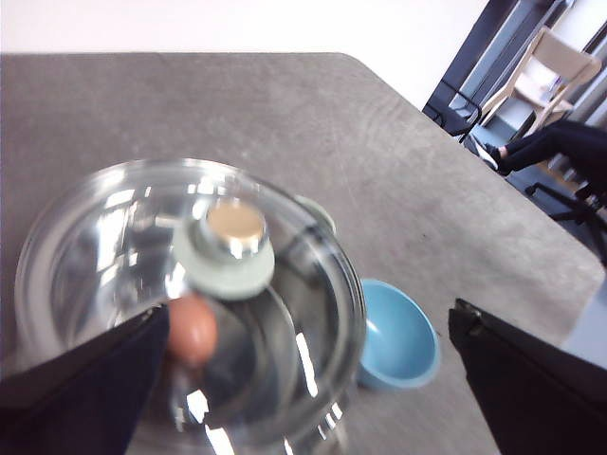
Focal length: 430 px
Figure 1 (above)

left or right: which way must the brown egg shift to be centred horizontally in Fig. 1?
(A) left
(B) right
B
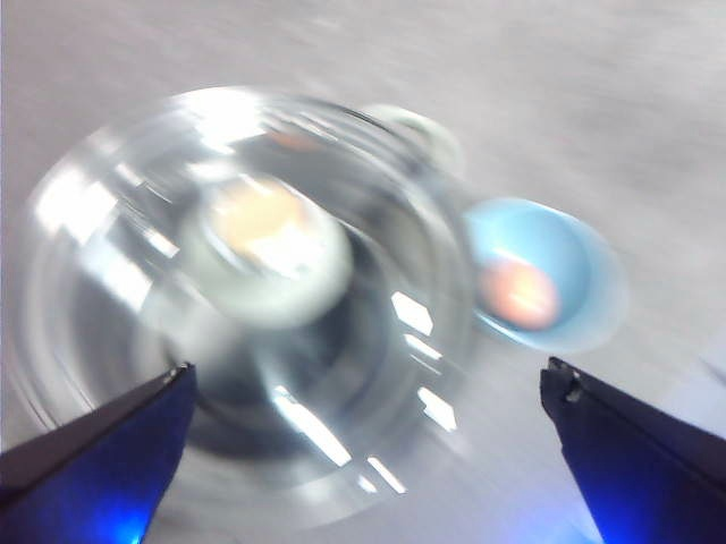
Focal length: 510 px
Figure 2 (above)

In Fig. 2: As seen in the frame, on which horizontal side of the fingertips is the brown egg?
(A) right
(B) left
A
